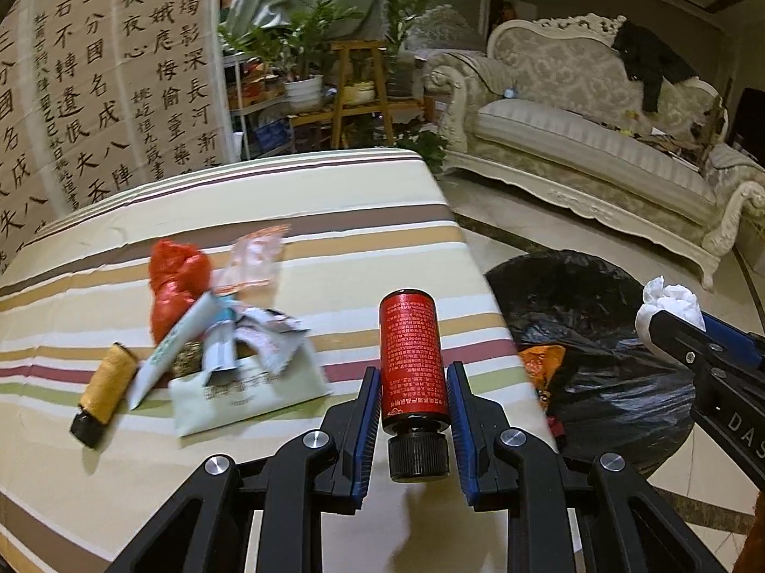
If the right half of the photo were blacked out, could you still see the white tube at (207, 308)?
a. yes b. no
a
Turn this picture upside down. Is the red bottle at (416, 417) then on the right or left of the white tube?
a. left b. right
a
If you swept your eyes up from the bottom edge of the picture, which of the red bottle at (416, 417) or the white tube would you come to first?
a. the red bottle b. the white tube
a
If the white tube and the red bottle at (416, 417) swapped places, would the white tube look smaller to the camera afterward?
a. no b. yes
a
Starting at the camera, which would the arm touch after the longer straight move, the white tube or the red bottle at (416, 417)?
a. the red bottle b. the white tube
b
